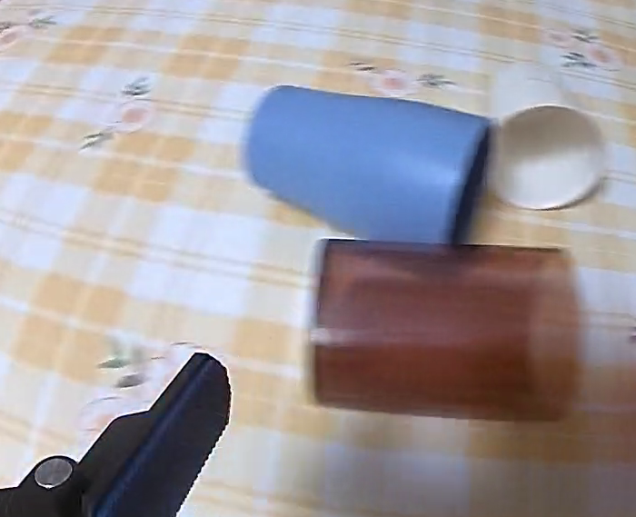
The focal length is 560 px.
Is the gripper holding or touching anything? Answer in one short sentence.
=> No, the part of the gripper in view isn't holding or touching any object.
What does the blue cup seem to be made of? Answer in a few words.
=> Probably plastic
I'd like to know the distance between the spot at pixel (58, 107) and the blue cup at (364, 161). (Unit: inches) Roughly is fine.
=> 9 in
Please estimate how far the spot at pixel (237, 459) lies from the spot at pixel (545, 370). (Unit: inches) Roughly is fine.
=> 5 in
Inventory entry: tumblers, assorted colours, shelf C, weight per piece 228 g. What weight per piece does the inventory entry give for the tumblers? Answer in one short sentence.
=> The entry gives a weight of 228 g per piece.
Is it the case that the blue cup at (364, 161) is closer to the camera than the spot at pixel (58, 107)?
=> yes
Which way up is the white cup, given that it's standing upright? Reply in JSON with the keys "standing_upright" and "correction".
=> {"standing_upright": false, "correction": "The white cup is lying on its side with its open end facing the camera."}
